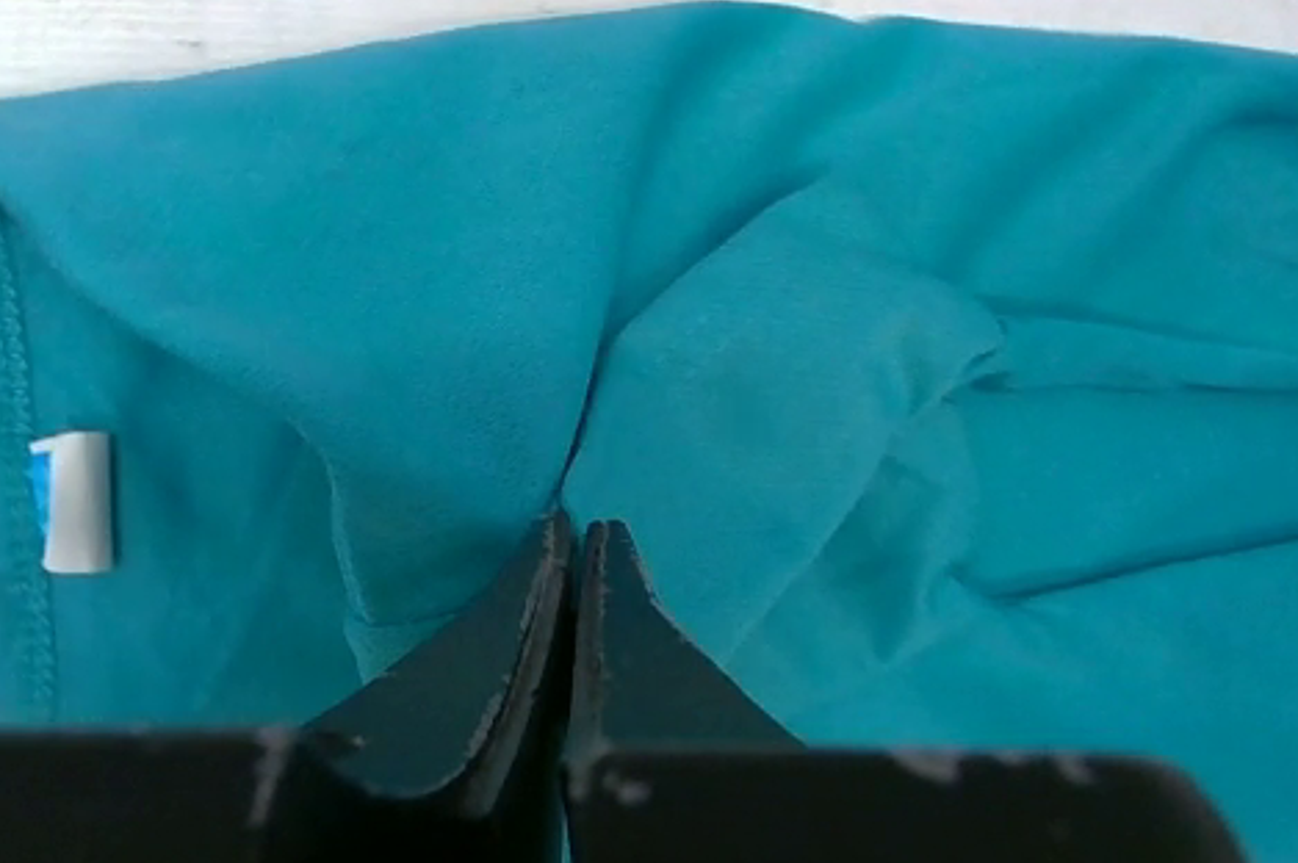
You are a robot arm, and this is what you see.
Operator: With the camera held level facing north, which way from centre lies the deep teal t-shirt at x=909, y=264, west or east?
Robot: east
Operator: Is a leftward sweep from the image centre the one that risks meeting the deep teal t-shirt at x=909, y=264?
Robot: no
